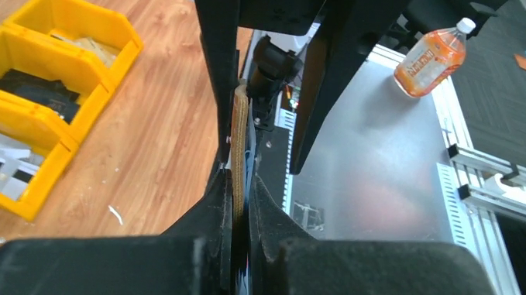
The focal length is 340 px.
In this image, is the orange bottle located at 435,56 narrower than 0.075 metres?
Nope.

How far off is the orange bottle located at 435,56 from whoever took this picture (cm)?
75.0 centimetres from the camera.

